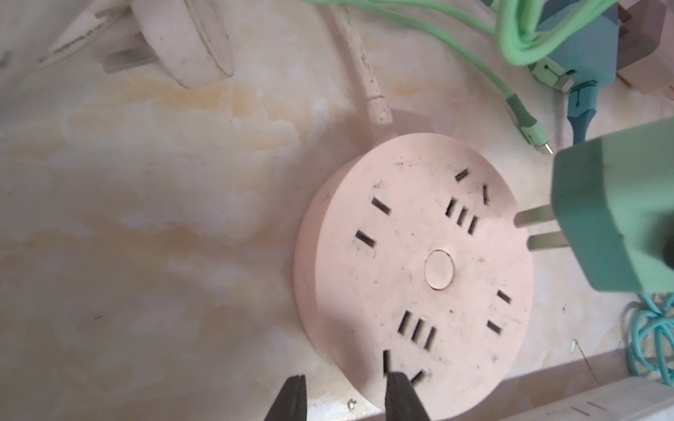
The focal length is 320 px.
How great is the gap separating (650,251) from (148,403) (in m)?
0.15

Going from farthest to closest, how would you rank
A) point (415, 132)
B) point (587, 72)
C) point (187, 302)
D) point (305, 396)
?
point (587, 72) → point (415, 132) → point (187, 302) → point (305, 396)

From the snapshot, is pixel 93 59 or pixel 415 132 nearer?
pixel 93 59

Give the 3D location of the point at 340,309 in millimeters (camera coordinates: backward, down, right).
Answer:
(-104, 31, 1)

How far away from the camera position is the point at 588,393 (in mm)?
176

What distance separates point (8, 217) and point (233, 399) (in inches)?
3.55

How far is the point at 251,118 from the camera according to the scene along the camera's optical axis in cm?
12.8

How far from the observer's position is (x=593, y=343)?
0.19 metres

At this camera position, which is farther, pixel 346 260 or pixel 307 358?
pixel 307 358

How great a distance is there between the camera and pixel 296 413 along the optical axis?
0.08 m

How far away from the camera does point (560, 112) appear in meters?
0.20

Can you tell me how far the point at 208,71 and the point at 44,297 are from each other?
83mm

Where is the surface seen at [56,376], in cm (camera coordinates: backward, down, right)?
(-9.9, 4.8, -8.6)

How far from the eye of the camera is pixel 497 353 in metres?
0.13

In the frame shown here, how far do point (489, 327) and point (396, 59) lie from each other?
123 millimetres

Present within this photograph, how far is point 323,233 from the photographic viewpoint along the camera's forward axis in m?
0.10

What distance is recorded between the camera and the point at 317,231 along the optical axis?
4.20 inches
